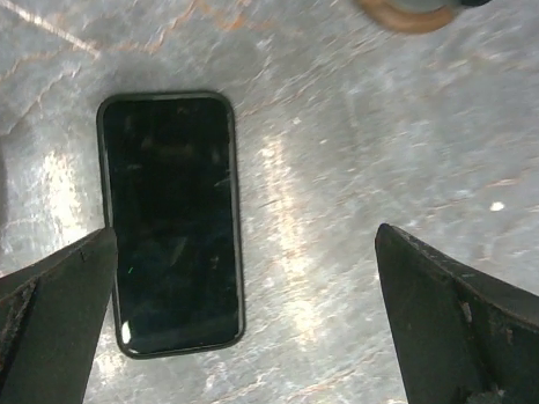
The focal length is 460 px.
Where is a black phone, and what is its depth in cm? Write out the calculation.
Location: (168, 146)
Opposite edges: (163, 94), (180, 352)
Span in pixels = sqrt((180 - 163)**2 + (352 - 94)**2) = 259 px
Physical span ~ 14.8 cm
Distance = focal length * physical span / span in pixels = 460 * 14.8 / 259 = 26.3 cm
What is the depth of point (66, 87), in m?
0.244
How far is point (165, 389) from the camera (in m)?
0.276
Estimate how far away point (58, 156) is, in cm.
24.8
